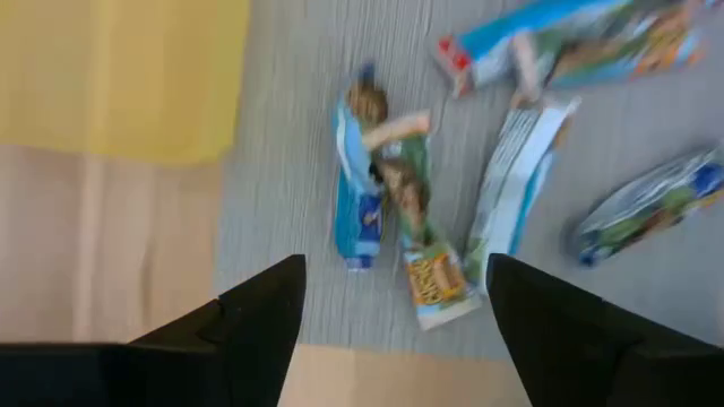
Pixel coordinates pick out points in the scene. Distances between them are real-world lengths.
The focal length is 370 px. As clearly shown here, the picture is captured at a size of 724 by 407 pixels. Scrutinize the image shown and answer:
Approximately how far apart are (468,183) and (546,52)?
0.094 meters

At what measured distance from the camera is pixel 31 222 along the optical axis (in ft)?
0.796

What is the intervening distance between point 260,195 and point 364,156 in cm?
7.9

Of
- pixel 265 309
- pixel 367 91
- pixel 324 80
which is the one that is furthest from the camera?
pixel 324 80

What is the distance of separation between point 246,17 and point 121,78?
92 millimetres

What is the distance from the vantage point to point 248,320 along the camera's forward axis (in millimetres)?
67

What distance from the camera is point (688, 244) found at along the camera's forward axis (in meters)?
0.263

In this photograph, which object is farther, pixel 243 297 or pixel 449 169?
pixel 449 169

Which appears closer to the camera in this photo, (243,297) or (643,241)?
(243,297)

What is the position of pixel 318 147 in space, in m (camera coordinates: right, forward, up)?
(-0.032, 0.247, 0.041)

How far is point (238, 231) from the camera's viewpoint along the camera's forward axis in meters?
0.248

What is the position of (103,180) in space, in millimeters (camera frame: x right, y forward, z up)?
(-175, 243, 18)

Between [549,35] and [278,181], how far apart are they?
19.6cm

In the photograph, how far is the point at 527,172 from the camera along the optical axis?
0.784ft

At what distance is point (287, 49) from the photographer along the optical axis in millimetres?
243

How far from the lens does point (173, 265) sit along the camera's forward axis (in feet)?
0.811

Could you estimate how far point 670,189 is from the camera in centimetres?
24.3

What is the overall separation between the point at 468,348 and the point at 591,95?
0.197 metres

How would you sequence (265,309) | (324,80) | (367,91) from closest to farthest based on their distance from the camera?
(265,309) → (367,91) → (324,80)

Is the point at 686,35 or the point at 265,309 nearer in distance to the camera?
the point at 265,309

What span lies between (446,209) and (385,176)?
6.0 centimetres

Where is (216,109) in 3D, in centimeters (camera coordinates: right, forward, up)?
(-9.9, 24.2, 6.6)

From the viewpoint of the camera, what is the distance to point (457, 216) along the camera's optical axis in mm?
255
